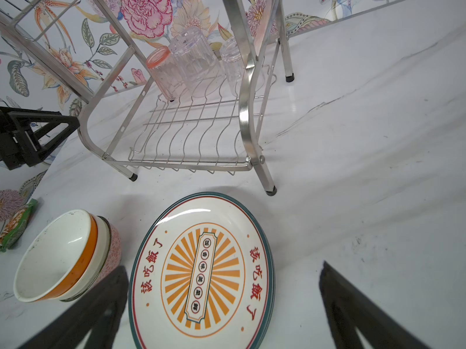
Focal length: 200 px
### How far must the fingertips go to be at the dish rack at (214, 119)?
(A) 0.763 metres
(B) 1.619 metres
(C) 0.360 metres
C

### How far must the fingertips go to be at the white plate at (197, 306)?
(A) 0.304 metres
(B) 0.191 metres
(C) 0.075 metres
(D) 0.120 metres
B

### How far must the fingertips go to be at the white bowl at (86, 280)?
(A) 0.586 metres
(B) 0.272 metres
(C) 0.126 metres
B

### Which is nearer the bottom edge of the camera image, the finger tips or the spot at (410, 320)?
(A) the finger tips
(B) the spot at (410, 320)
B

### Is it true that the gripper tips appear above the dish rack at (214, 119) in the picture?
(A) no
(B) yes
A

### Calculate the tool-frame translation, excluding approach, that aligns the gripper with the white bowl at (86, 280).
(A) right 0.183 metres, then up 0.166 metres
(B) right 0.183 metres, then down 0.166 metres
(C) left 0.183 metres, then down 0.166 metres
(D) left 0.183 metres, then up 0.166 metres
C

